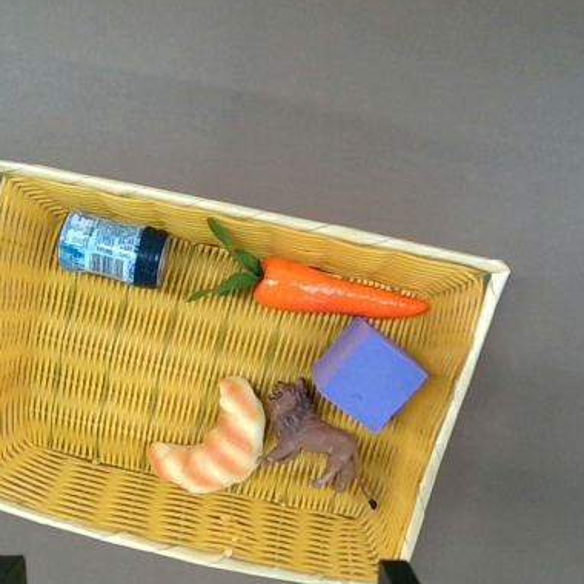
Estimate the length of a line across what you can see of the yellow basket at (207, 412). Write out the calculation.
Actual span ≈ 28.9 cm
Opposite edges: (178, 558), (249, 209)
Span in the image = √((249 - 178)² + (558 - 209)²) = 356 px
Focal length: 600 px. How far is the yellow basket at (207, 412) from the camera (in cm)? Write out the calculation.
Depth = focal length × actual span / span in the image = 600 × 28.9 / 356 = 48.7 cm
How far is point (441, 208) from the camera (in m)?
0.487
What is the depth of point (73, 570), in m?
0.589
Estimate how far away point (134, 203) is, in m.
0.439
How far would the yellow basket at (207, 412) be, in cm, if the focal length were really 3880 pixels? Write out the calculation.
Depth = focal length × actual span / span in the image = 3880 × 28.9 / 356 = 315.0 cm
